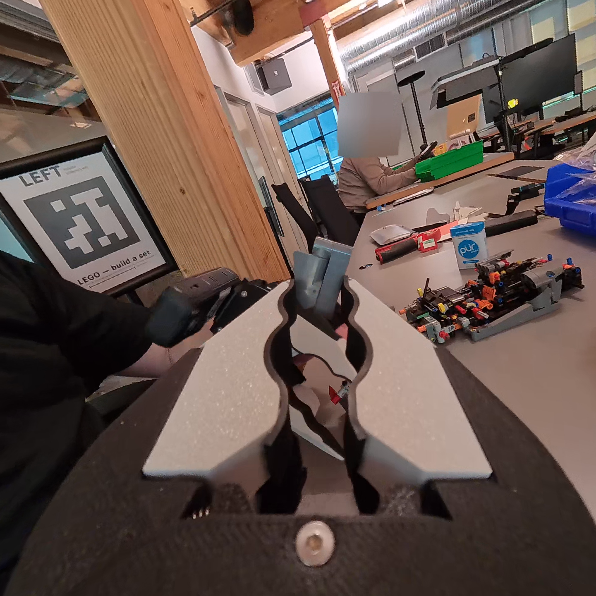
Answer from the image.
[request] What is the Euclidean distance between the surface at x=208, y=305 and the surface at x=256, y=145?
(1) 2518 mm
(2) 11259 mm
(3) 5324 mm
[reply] 3
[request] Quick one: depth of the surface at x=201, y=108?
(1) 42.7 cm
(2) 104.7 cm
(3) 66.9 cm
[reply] 3
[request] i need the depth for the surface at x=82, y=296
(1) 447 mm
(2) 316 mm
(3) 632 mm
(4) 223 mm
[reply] 1
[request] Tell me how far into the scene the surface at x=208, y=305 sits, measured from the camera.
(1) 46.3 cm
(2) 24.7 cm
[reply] 2
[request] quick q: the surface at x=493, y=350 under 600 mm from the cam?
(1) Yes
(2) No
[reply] 1
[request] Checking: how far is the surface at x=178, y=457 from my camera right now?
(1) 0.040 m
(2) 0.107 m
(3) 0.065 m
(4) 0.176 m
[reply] 3
